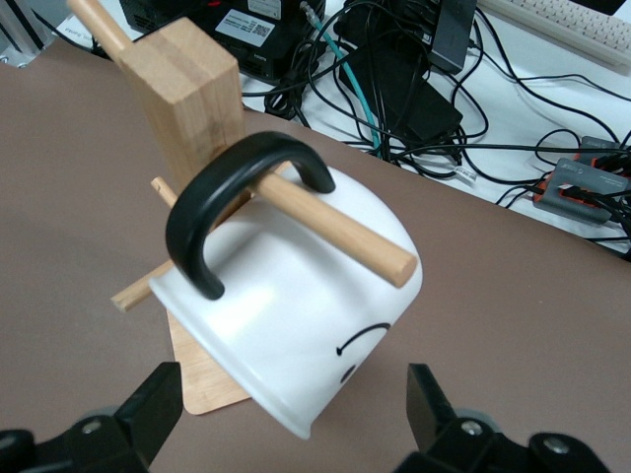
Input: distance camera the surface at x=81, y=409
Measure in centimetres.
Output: roughly 37 centimetres
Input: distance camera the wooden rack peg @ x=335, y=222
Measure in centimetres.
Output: roughly 11 centimetres
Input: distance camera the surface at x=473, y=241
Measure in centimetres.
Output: roughly 49 centimetres
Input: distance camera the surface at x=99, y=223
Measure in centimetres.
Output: roughly 45 centimetres
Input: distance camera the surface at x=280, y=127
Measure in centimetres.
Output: roughly 52 centimetres
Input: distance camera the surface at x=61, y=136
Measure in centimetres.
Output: roughly 49 centimetres
